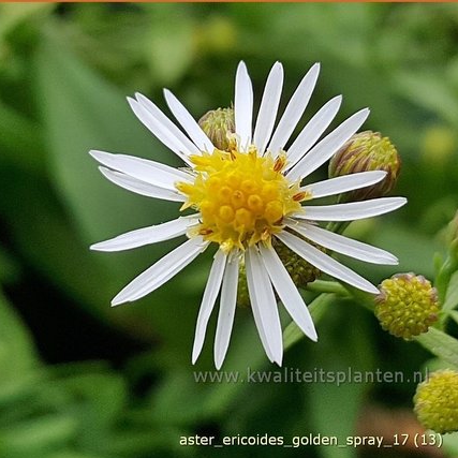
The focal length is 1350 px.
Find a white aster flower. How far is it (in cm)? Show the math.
Position in the image: (247, 206)
Opposite edges: (193, 363), (281, 64)
Apparent size = √((281 − 193)² + (363 − 64)²) = 312 px
Real size ≈ 1.5 cm
Distance from the camera = focal length × real size ÷ apparent size = 1350 × 1.5 ÷ 312 = 6.5 cm
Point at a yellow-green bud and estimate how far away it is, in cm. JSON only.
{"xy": [291, 266], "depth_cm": 6.2}
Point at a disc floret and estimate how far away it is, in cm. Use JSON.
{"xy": [240, 197], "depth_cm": 6.5}
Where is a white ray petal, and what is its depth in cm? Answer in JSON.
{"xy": [264, 307], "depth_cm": 6.2}
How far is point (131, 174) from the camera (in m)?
0.06
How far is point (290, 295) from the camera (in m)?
0.06
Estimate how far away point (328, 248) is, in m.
0.06
